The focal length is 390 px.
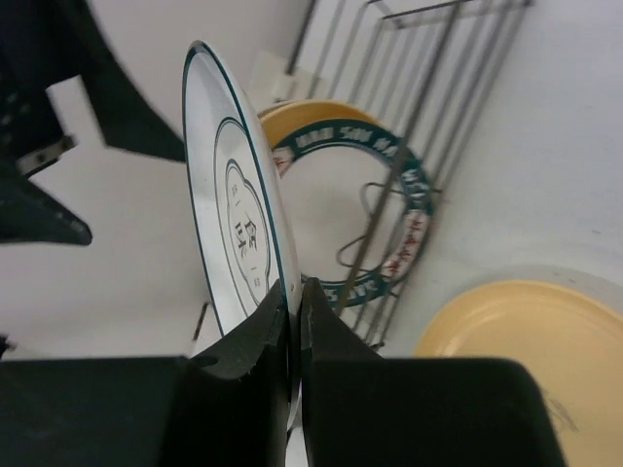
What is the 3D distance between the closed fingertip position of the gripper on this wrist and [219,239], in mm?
98

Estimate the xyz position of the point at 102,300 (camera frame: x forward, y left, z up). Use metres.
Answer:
(0.742, 0.409, -0.124)

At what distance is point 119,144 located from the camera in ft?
0.908

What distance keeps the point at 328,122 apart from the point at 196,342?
67.5 centimetres

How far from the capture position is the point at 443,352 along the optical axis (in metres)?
0.332

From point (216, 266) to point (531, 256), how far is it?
0.785ft

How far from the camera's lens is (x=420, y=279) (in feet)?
1.257

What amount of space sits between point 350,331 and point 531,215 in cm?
27.4

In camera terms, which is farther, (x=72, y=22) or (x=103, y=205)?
(x=103, y=205)

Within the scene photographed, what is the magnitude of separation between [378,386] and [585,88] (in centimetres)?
35.3

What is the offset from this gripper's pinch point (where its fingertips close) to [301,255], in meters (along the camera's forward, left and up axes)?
(0.218, 0.006, 0.001)

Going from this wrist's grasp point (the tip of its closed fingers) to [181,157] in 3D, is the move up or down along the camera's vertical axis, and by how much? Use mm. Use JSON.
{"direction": "up", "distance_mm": 75}

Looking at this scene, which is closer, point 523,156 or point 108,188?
point 523,156

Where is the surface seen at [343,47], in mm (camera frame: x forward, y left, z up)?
(583, -45, 288)

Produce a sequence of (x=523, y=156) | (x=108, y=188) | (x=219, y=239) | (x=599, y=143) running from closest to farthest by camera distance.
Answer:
1. (x=219, y=239)
2. (x=599, y=143)
3. (x=523, y=156)
4. (x=108, y=188)

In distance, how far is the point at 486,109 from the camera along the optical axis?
1.177 feet

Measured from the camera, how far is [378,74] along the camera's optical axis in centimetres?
49.7

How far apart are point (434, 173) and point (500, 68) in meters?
0.112

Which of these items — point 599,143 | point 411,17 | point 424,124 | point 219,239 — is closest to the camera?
point 219,239

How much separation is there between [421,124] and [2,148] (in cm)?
36.3

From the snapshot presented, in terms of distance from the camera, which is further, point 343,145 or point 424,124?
point 424,124

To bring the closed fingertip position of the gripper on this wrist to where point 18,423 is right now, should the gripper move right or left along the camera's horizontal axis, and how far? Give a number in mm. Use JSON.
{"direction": "left", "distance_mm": 19}

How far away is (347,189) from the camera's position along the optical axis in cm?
36.2

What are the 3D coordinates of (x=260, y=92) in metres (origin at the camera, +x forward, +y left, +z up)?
(0.474, 0.065, 0.177)

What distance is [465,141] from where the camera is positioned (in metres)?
0.371

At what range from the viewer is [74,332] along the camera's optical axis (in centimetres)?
73.0

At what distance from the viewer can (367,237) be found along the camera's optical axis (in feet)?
1.003
